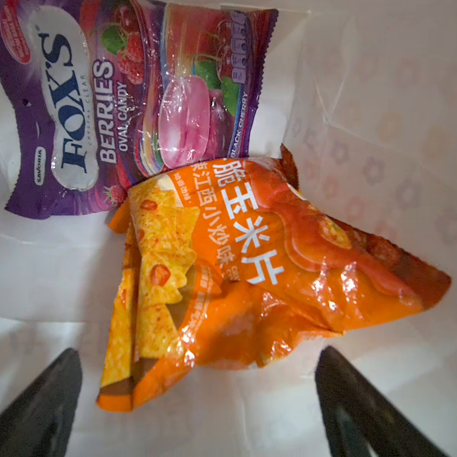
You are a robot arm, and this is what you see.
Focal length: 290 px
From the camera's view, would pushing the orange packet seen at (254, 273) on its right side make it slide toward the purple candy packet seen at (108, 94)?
Yes
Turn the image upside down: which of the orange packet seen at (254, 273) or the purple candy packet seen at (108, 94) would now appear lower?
The purple candy packet
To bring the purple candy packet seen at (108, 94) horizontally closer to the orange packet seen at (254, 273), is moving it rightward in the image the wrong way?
No
